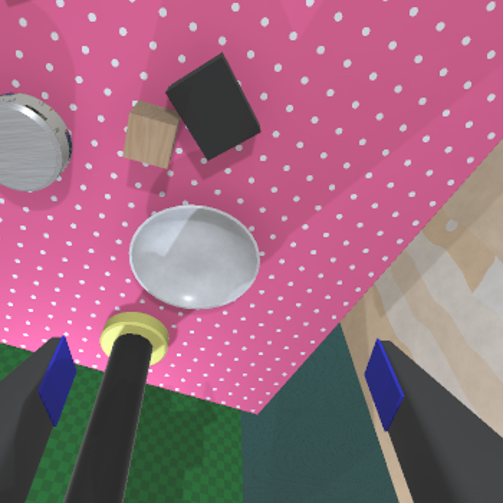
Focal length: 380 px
Whether the block at x=151, y=134 is to the gripper's right.
(A) No
(B) Yes
A
The box at x=214, y=107, left or right of the fingertips, and how much?
left 0.005 meters
Would the can remain out ahead of the end effector after it moves 0.6 meters forward?
(A) No
(B) Yes
A
How far does the bowl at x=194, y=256 sit from the gripper fingertips?
(A) 0.326 meters
(B) 0.199 meters
A
